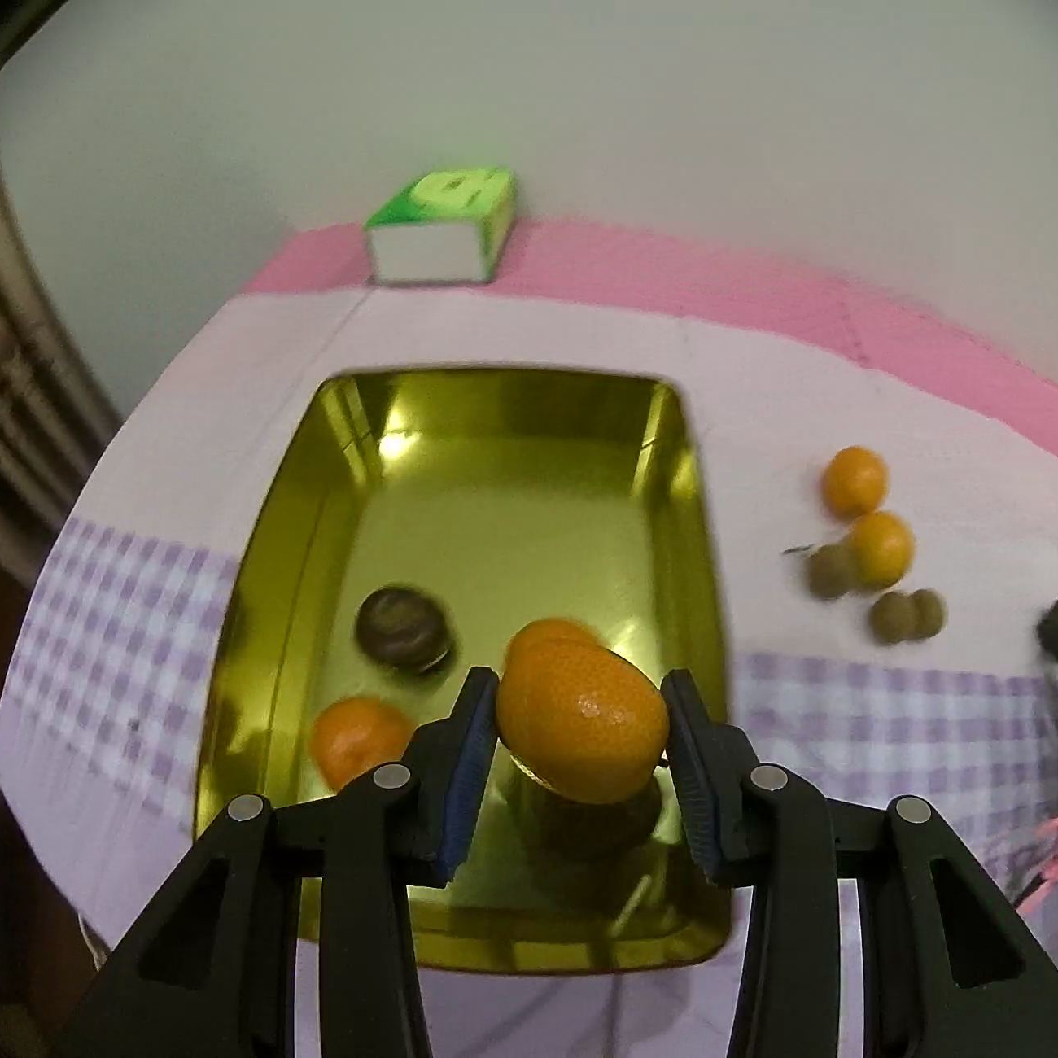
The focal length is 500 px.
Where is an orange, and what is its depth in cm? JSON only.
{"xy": [577, 714], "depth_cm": 9.7}
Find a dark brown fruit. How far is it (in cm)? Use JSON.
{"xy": [894, 615], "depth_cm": 20.1}
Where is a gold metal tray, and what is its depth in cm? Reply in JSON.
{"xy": [518, 497], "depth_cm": 23.9}
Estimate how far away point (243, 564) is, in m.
0.159
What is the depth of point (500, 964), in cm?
10.7
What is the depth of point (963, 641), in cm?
21.5
